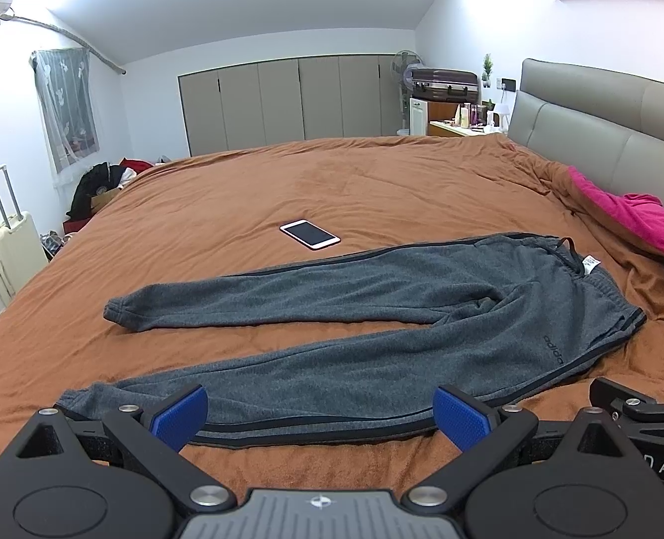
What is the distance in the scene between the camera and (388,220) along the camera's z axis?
0.849 m

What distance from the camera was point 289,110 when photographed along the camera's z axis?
11.513 ft

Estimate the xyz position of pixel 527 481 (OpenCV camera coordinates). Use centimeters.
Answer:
(3.9, 4.1, 5.6)

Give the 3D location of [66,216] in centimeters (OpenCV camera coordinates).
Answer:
(-198.6, -44.6, 222.2)

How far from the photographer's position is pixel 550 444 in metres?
0.078

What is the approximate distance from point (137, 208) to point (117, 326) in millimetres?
674

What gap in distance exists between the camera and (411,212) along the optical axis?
891mm

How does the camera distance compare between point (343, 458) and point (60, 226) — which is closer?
point (343, 458)

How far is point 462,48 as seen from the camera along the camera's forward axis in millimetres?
2359

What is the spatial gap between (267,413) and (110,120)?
12.150ft

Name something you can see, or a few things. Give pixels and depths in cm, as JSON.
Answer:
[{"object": "cream suitcase", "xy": [10, 251], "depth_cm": 136.1}, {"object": "brown bedspread", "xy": [343, 191], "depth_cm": 103.5}, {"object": "white phone", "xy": [310, 234], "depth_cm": 80.9}]

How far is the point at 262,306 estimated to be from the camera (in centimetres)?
57.1

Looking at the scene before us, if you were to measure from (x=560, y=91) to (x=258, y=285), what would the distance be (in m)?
1.615

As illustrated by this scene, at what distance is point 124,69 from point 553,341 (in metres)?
4.259

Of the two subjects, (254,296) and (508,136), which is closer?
(254,296)

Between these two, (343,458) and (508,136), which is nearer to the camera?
(343,458)

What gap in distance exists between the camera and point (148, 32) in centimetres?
257.3

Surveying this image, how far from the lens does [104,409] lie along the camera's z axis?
14.14 inches
